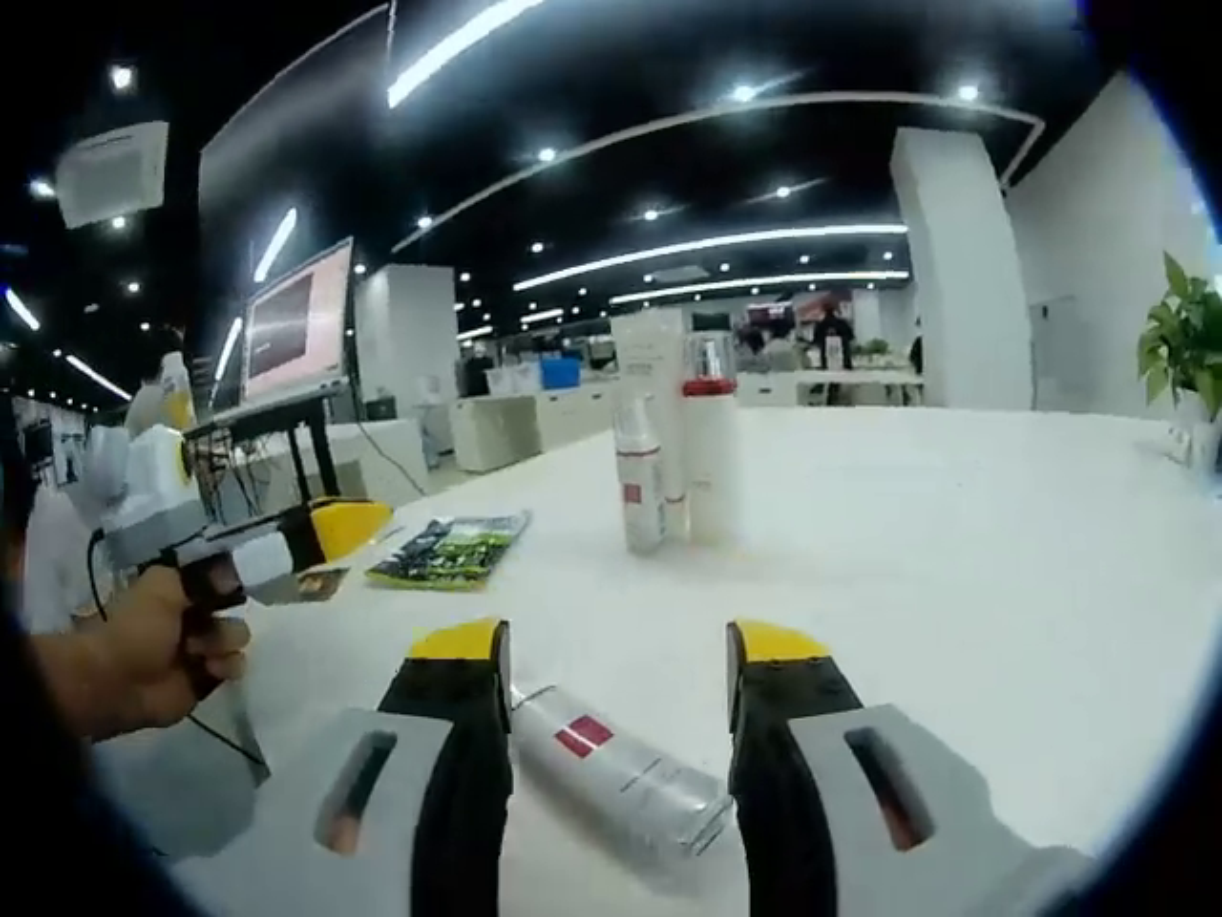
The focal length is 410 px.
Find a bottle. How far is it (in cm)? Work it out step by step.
Position in the image: (638, 449)
Endpoints: (634, 395), (646, 553)
Apparent size = sqrt((646 - 634)^2 + (553 - 395)^2) = 158 px
Real size ≈ 12.4 cm
Distance from the camera = focal length * real size / apparent size = 410 * 12.4 / 158 = 32.2 cm
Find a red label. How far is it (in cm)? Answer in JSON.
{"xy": [583, 734], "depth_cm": 11.5}
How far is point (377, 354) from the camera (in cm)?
427.4
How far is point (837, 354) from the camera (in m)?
2.761
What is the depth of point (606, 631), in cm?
22.8
